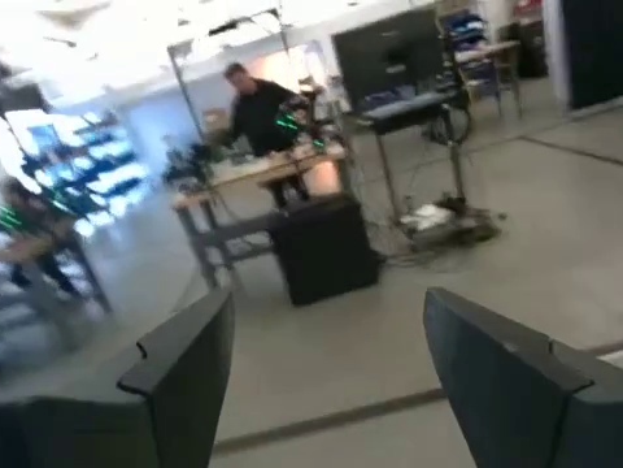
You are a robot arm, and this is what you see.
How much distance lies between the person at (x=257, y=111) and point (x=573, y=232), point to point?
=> 205.5 cm or so.
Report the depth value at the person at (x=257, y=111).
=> Estimated at 277.8 cm.
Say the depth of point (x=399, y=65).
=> Somewhere near 280.6 cm.
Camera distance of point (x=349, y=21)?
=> Around 365.1 cm.
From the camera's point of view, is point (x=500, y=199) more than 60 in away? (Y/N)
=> Y
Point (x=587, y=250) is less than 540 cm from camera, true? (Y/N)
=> Y
